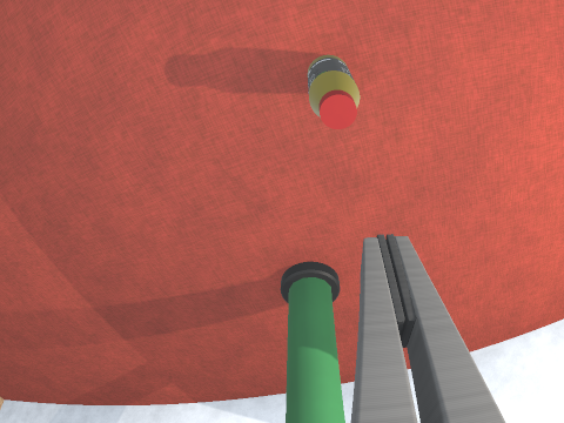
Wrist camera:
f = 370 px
<question>Is the bottle seen at 333,92 farther from the camera than the spot at pixel 529,320, or is it the other way around?</question>
<answer>The spot at pixel 529,320, it's more distant.</answer>
<question>In this picture, how far from the camera is the spot at pixel 377,169? [centimetres] Round it.</question>
<answer>Somewhere near 45 cm.</answer>
<question>From where the camera sits, does the spot at pixel 86,344 lie nearer than the spot at pixel 88,160?</question>
<answer>No</answer>
